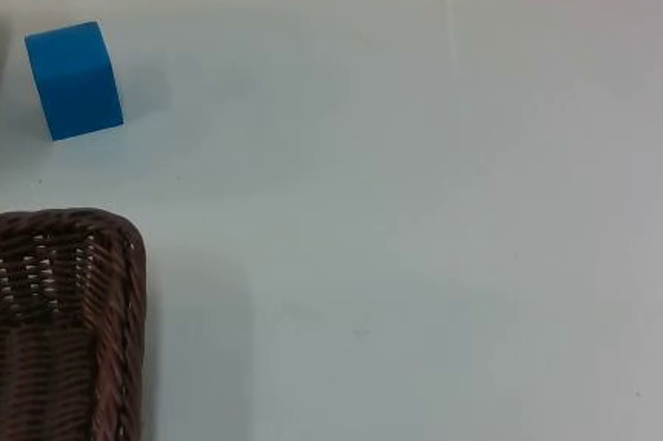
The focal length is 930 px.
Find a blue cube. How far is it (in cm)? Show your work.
Location: (73, 80)
Opposite edges: (62, 28), (87, 133)
Apparent size = sqrt((87 - 62)^2 + (133 - 28)^2) = 108 px
Real size: about 6.7 cm
Depth = focal length * real size / apparent size = 930 * 6.7 / 108 = 57.7 cm
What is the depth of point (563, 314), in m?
0.488
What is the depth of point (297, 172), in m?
0.578
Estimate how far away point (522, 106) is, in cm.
59.7
